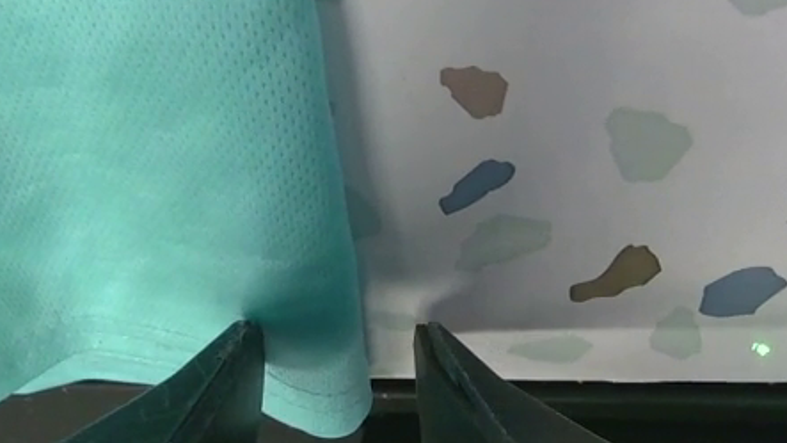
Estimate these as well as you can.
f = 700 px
the cloth at pixel (50, 148) separation from fingertips (centimeters):
6.7
